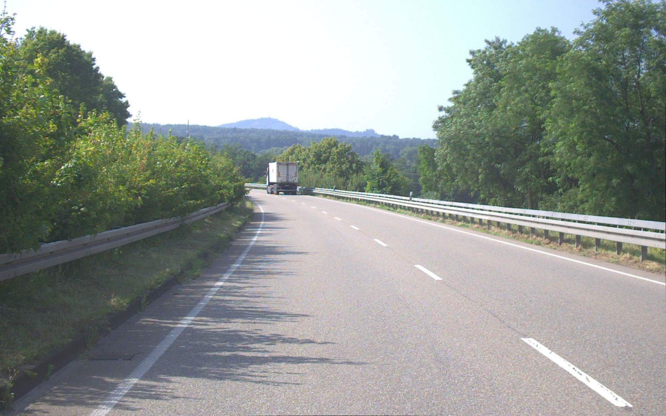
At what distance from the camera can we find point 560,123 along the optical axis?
74083 mm

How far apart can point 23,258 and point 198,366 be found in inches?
107

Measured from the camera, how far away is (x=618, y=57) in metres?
73.3

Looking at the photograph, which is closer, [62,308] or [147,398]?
[147,398]

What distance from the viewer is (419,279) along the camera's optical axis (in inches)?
810

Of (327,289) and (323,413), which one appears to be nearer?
(323,413)

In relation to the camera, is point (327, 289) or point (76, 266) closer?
point (76, 266)

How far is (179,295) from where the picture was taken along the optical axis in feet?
56.3

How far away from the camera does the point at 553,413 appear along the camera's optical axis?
27.3 ft

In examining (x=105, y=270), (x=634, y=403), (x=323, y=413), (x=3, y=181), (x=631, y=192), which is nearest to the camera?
(x=323, y=413)

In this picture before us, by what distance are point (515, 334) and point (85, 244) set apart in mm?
5656

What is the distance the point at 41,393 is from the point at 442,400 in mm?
3033

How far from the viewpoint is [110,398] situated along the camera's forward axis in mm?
8904

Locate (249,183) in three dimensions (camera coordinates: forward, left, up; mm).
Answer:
(50899, 3500, 861)

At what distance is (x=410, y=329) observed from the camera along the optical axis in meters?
13.3

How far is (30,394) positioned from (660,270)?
17188mm

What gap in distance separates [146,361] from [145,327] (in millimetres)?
2642

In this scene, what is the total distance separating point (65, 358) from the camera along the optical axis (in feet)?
32.7

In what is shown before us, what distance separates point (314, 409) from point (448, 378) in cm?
188

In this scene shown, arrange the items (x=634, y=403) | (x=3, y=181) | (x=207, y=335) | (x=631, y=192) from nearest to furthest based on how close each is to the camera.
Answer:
(x=634, y=403)
(x=3, y=181)
(x=207, y=335)
(x=631, y=192)

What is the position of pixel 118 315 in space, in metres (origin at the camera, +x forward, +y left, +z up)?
(12.91, 2.30, -1.20)

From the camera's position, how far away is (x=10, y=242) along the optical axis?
11022 mm

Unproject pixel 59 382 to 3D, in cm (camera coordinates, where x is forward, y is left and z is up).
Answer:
(955, 218, -143)
